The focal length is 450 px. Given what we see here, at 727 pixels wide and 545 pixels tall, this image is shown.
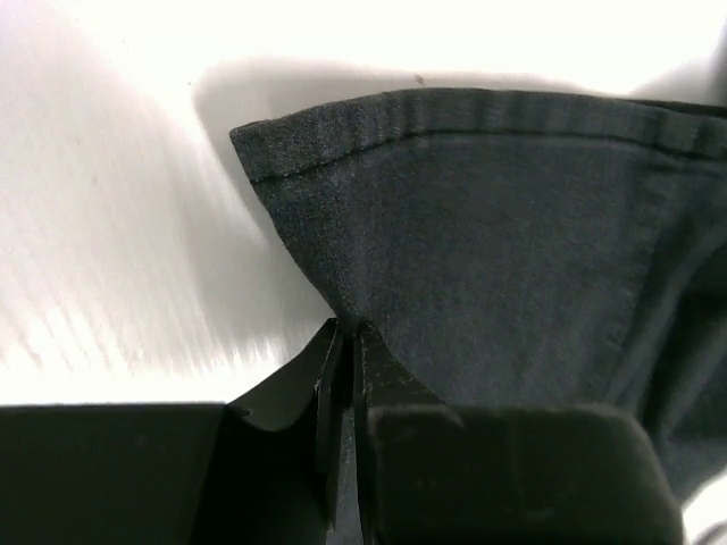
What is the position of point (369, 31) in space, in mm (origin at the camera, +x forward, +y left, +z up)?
(130, -1, 73)

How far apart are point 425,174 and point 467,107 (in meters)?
0.03

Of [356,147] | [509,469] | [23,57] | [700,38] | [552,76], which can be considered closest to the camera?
[509,469]

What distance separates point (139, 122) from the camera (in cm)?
11.4

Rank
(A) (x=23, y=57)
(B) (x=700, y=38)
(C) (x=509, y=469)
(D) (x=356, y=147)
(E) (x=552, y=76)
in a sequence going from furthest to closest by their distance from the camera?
(B) (x=700, y=38), (E) (x=552, y=76), (D) (x=356, y=147), (A) (x=23, y=57), (C) (x=509, y=469)

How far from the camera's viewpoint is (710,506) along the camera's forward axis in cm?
39.0

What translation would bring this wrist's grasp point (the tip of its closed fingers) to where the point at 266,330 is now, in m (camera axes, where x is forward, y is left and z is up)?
(0.001, 0.028, -0.001)

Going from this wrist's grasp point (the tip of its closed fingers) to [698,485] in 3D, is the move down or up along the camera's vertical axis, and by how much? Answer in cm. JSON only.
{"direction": "down", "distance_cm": 13.1}

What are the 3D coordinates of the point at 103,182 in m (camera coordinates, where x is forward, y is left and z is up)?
(0.116, 0.069, 0.025)

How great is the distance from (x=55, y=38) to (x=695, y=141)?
226mm

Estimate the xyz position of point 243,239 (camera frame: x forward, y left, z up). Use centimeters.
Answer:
(13.6, 3.8, 1.2)

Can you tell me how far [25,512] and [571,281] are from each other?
20.0 cm

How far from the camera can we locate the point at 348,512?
0.18 m

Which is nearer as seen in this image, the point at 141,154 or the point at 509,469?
the point at 509,469

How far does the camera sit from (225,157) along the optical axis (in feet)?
0.41

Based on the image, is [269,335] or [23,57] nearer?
[23,57]

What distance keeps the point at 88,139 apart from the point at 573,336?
0.668ft

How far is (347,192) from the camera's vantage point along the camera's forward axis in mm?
135

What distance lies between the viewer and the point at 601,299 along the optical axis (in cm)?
20.7

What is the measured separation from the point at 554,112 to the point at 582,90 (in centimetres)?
2.6

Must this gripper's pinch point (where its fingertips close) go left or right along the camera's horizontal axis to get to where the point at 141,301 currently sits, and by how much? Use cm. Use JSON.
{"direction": "left", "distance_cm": 6.0}

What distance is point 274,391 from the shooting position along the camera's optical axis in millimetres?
86

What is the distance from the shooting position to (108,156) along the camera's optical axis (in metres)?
0.11

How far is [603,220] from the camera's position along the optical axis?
0.612ft

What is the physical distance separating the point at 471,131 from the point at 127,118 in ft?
0.34

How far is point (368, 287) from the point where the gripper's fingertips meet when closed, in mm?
15
